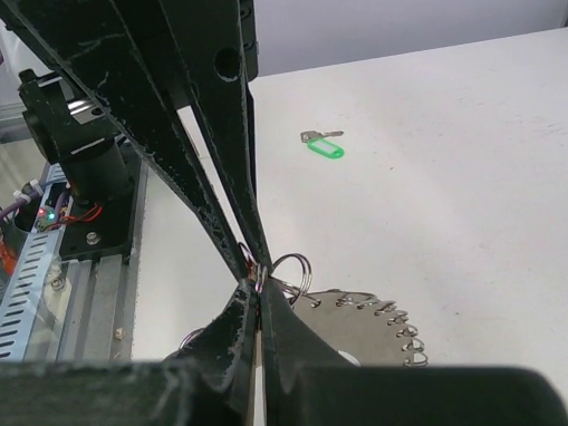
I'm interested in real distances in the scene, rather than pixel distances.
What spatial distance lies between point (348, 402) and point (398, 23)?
0.81 meters

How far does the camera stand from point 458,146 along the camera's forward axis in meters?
0.50

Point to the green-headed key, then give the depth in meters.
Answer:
(324,145), 0.526 meters

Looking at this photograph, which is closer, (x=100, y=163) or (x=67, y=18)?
(x=67, y=18)

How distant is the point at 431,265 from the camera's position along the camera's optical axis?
1.221 feet

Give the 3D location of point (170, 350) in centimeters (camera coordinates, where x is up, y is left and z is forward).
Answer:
(-10.7, 8.8, 32.6)

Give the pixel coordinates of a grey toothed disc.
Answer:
(374,326)

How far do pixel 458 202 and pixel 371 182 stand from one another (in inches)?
3.47

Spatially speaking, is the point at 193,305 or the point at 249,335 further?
the point at 193,305

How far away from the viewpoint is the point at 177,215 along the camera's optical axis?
0.45m

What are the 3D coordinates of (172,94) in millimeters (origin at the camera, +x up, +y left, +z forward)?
(34, 32, 124)

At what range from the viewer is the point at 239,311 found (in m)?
0.11

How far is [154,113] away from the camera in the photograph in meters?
0.12

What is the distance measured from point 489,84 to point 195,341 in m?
0.63

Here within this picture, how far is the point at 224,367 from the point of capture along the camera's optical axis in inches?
2.95

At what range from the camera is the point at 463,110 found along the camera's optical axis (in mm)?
563

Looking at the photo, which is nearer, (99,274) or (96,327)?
(96,327)

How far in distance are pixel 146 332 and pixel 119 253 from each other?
0.11 metres

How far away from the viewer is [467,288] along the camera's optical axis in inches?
13.85
